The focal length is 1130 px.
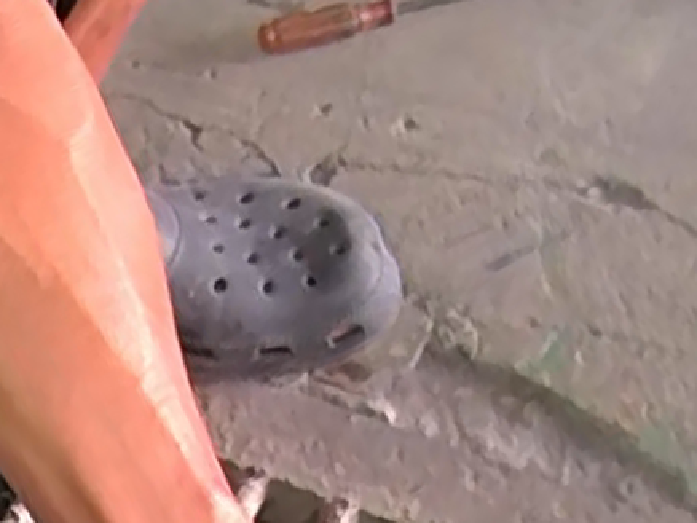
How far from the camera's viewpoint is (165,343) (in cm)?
34.4

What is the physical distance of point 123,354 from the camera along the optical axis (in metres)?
0.330

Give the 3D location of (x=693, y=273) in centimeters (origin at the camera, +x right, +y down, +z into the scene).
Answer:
(17.5, 0.6, 59.7)

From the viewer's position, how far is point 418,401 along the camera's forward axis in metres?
0.581

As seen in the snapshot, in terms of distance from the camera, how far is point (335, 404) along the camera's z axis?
578 mm

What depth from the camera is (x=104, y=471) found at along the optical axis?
0.321 m

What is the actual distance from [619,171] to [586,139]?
0.098ft

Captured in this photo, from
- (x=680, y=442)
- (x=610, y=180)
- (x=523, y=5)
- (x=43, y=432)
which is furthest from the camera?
(x=523, y=5)

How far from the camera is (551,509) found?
0.532 metres

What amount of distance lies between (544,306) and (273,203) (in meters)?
0.150

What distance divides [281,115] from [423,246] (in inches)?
5.52

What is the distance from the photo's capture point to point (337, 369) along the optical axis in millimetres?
587

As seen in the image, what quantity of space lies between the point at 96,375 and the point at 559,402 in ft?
0.986

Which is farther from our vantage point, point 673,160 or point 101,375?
point 673,160

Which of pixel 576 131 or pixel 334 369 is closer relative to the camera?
pixel 334 369

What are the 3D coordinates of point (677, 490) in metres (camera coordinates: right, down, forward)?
(0.149, 0.104, 0.533)

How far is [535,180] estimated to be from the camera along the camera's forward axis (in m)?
0.643

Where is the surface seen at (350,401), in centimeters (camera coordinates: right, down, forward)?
(0.0, 7.1, 57.7)

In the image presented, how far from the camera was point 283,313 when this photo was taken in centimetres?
56.3

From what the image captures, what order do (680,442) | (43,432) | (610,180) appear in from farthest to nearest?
(610,180) > (680,442) > (43,432)

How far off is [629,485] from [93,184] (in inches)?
12.35

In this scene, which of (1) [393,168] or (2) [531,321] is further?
(1) [393,168]

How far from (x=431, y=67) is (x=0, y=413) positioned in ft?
1.481
